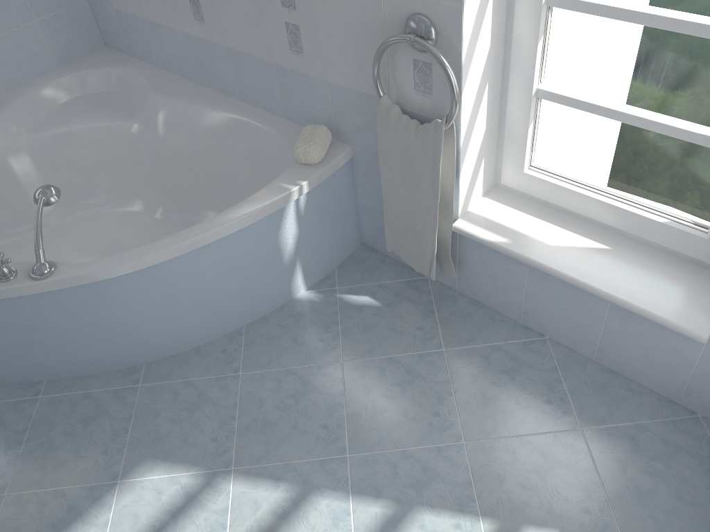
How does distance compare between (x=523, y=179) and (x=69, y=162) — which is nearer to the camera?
(x=523, y=179)

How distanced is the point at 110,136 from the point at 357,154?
1.14 m

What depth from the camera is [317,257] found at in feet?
7.21

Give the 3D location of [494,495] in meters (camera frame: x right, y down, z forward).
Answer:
(0.37, 0.61, 1.63)

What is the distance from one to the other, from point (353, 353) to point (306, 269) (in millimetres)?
366

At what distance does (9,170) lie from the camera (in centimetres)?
251

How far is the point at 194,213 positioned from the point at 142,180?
28cm

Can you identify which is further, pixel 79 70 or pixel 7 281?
pixel 79 70

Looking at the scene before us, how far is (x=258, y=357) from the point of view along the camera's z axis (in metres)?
2.05

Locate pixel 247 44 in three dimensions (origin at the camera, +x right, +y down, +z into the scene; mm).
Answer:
(-373, -770, 2138)

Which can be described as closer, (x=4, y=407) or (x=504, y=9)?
(x=504, y=9)

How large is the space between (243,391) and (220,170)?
94 cm

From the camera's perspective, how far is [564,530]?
61.0 inches

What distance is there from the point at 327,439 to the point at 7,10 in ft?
7.14

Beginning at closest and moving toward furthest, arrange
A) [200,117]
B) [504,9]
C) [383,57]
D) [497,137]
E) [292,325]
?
[504,9], [383,57], [497,137], [292,325], [200,117]

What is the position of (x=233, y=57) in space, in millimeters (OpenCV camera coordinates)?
(-444, -760, 2243)

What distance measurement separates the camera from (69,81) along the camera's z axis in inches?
107

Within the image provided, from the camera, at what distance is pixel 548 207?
75.9 inches

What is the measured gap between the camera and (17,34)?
8.47ft

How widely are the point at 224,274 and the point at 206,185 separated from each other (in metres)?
0.67

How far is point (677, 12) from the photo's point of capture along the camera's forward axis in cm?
136

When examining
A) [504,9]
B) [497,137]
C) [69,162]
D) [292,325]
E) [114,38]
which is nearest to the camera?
[504,9]

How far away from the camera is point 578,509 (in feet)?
5.20
